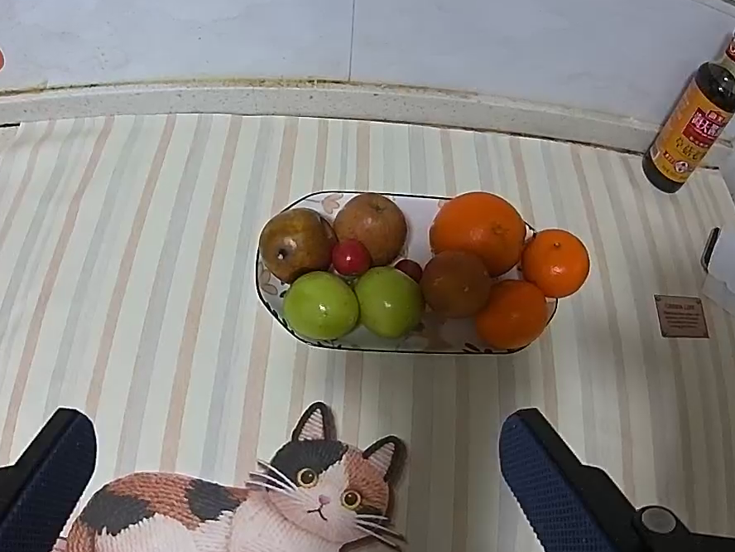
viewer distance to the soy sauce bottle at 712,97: 378 mm
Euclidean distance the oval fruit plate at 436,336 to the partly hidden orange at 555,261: 120 mm
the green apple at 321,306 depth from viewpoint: 380 mm
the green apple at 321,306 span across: 59 mm
